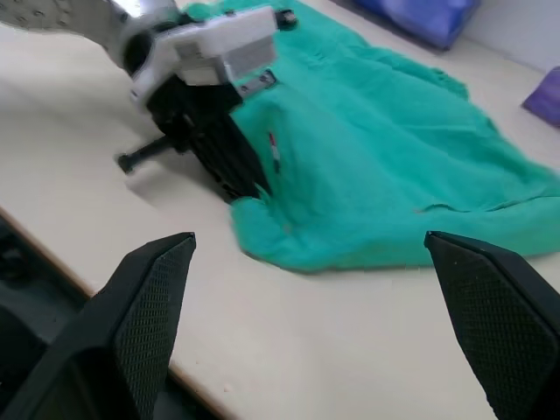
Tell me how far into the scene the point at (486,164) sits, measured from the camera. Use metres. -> 0.335 m
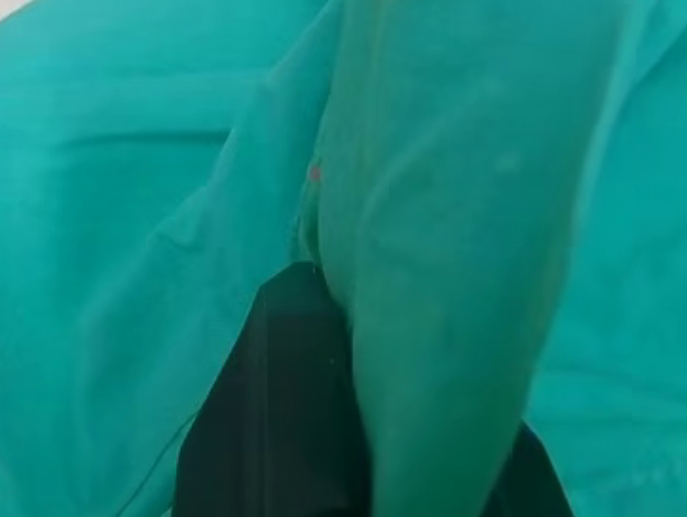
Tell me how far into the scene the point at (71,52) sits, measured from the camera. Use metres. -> 0.141 m
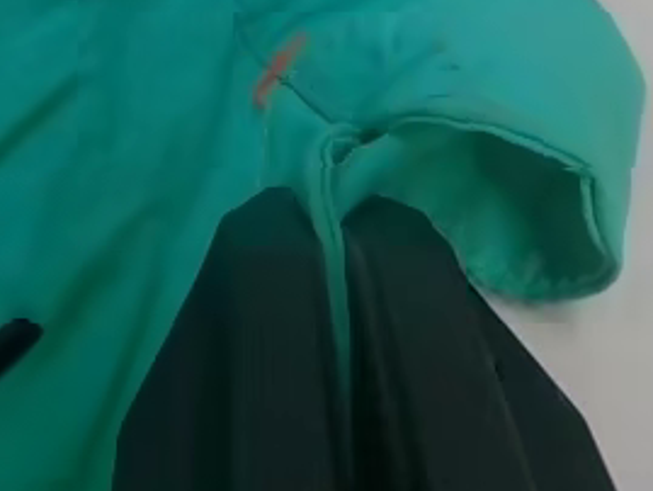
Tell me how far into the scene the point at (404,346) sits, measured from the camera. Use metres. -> 0.069 m
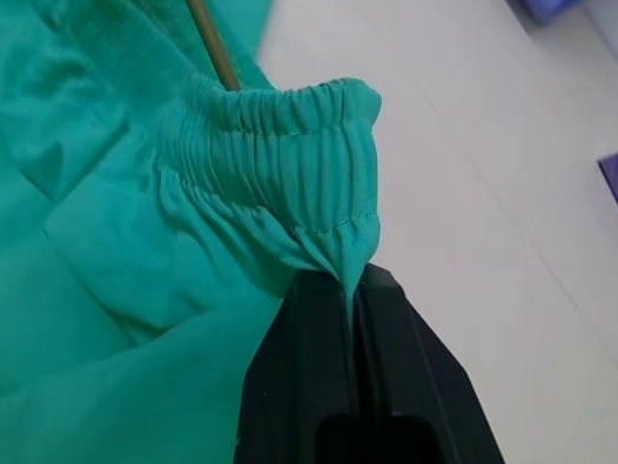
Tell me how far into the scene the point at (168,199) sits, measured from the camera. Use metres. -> 0.121 m
